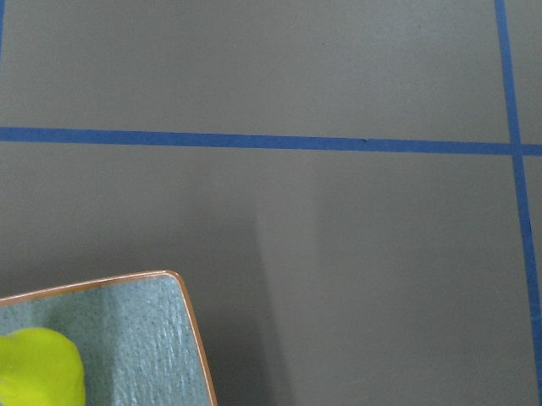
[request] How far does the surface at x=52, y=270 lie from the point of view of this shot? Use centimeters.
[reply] Approximately 26.1 cm
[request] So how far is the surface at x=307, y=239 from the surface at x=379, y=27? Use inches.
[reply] Approximately 7.4 in
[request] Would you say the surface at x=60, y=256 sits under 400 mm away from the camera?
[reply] Yep
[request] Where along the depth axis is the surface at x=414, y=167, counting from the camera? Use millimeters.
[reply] Approximately 315 mm
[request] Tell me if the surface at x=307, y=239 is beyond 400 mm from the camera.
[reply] Nope
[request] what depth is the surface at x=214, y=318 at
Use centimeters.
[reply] Approximately 27.4 cm
